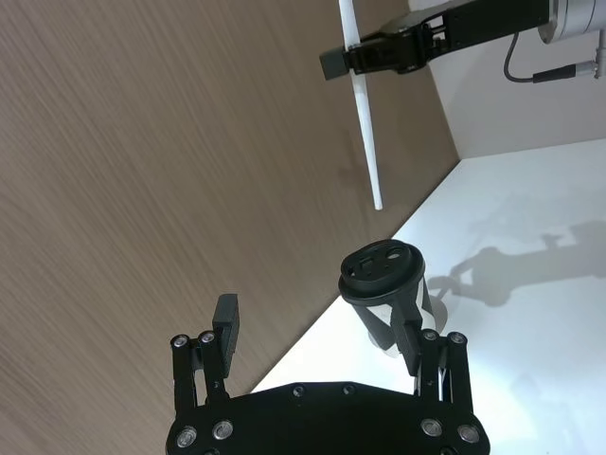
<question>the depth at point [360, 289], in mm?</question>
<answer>355</answer>
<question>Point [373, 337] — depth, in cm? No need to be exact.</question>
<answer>44</answer>
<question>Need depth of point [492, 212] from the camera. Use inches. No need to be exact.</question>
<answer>22</answer>
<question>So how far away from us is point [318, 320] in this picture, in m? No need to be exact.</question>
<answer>0.52</answer>
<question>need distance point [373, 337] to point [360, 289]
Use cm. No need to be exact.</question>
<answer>11</answer>
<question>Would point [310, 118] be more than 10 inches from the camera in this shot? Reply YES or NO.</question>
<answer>YES</answer>
